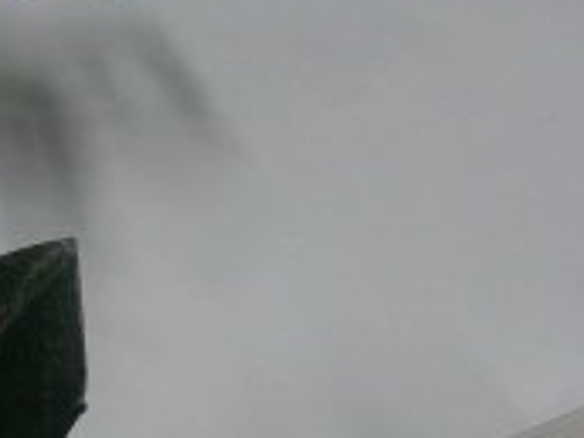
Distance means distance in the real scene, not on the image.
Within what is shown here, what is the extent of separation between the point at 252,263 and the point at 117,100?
0.159 meters

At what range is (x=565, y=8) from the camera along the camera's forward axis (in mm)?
533

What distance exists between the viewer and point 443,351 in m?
0.298

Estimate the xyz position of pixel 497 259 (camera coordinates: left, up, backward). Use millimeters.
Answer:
(-94, -19, -339)

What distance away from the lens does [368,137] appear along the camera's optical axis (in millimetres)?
411

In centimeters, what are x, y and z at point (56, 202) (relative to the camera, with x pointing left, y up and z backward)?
(11.7, 0.8, -36.7)

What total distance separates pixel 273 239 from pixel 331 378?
8.4 centimetres

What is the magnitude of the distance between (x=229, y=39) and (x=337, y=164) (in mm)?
149

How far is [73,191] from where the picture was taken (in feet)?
1.224

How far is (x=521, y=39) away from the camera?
1.635ft

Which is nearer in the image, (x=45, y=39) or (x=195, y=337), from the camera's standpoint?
(x=195, y=337)

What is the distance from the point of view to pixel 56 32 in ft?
1.632

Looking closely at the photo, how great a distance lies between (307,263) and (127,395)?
0.102m

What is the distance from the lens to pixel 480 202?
0.370 meters

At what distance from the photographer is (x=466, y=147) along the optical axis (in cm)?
40.4

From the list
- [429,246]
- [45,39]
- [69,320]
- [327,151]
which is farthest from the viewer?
[45,39]

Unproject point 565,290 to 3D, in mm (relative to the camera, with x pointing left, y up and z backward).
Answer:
(-121, -32, -324)

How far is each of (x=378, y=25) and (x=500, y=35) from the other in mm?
82

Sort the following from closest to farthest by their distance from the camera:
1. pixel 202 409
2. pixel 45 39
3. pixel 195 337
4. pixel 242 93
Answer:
pixel 202 409
pixel 195 337
pixel 242 93
pixel 45 39

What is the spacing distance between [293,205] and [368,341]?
92 millimetres

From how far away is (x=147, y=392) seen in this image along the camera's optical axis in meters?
0.283

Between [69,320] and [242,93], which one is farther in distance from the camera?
[242,93]
